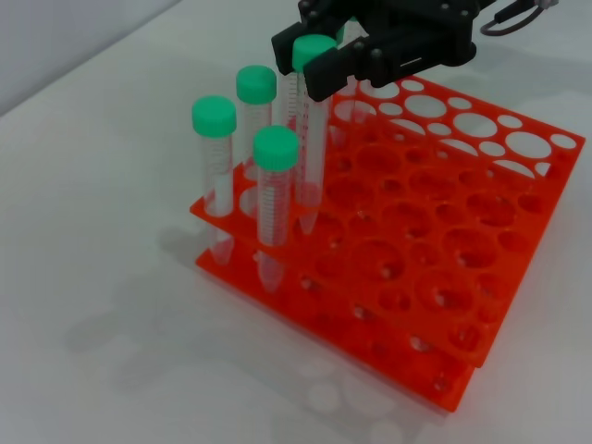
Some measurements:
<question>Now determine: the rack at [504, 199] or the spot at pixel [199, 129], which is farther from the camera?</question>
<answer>the rack at [504, 199]</answer>
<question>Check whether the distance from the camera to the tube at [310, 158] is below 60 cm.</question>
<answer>yes</answer>
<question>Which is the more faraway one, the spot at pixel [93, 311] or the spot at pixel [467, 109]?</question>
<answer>the spot at pixel [467, 109]</answer>
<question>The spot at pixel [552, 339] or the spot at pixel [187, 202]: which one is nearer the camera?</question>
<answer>the spot at pixel [552, 339]</answer>
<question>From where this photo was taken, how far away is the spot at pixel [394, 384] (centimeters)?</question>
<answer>29.6 cm</answer>
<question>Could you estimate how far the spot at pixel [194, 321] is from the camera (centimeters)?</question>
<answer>31.4 cm</answer>
